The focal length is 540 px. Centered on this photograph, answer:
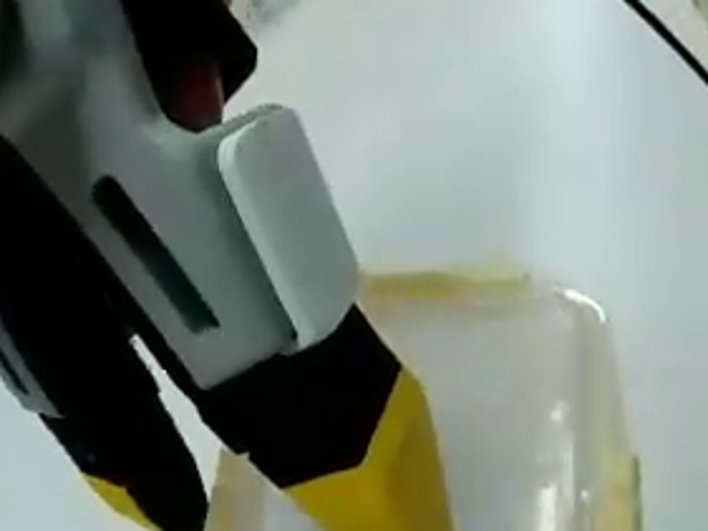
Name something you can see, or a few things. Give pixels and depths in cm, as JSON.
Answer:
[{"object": "white table", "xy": [474, 86], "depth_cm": 35.4}]

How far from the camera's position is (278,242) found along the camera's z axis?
2.75 inches

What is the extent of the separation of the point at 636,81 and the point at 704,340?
0.195m

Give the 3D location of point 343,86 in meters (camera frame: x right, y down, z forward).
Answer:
(-0.012, -0.146, 0.423)

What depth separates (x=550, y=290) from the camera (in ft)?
0.746

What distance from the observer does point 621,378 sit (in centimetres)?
19.0

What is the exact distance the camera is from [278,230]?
70 mm

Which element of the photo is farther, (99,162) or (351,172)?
(351,172)

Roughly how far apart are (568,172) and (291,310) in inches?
9.42

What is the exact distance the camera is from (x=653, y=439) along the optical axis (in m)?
0.170

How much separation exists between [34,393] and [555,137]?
28.5cm

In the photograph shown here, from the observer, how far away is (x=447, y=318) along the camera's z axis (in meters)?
0.238

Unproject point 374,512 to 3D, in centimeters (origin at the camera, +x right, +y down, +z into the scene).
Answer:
(0.2, 4.3, 8.6)

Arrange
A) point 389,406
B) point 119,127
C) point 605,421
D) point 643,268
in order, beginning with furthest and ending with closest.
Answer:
point 643,268 → point 605,421 → point 389,406 → point 119,127

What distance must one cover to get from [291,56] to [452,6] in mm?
164

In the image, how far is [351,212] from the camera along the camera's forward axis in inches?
12.44

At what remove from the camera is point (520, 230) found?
0.259 m

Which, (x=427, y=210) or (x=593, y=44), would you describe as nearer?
(x=427, y=210)
